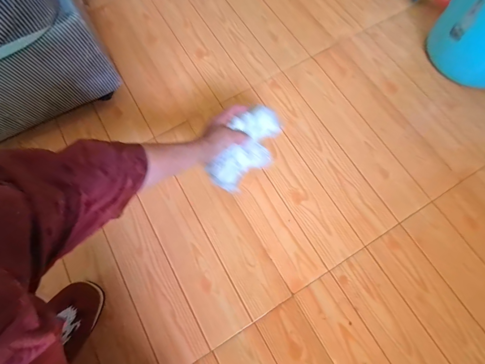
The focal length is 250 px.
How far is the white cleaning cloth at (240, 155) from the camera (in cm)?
52.3
